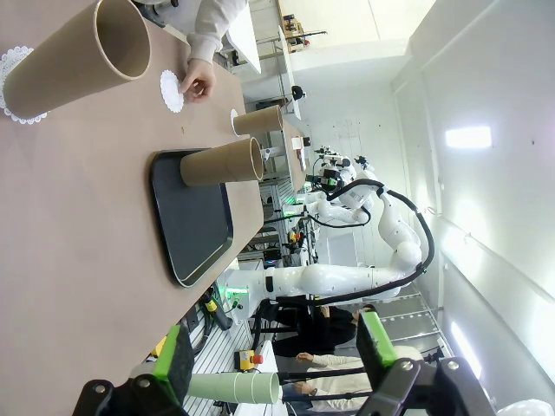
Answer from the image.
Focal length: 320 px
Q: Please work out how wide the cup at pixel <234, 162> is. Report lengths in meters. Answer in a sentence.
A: The cup at pixel <234, 162> measures 0.071 m across.
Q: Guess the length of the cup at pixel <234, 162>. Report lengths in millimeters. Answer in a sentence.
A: Tip to tip, the cup at pixel <234, 162> measures about 165 mm.
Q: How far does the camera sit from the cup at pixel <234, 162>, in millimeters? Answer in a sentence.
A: Looking through the camera, the cup at pixel <234, 162> is about 580 mm away.
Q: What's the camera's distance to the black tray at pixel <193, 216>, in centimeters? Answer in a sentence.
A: Relative to the camera, the black tray at pixel <193, 216> sits at a depth of 66.1 cm.
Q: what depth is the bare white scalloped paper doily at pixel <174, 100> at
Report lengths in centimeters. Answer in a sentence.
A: The bare white scalloped paper doily at pixel <174, 100> appears at a camera distance of 62.6 cm.
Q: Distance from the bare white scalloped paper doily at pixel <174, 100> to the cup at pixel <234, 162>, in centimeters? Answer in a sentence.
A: The real-world distance between the cup at pixel <234, 162> and the bare white scalloped paper doily at pixel <174, 100> is approximately 21.0 cm.
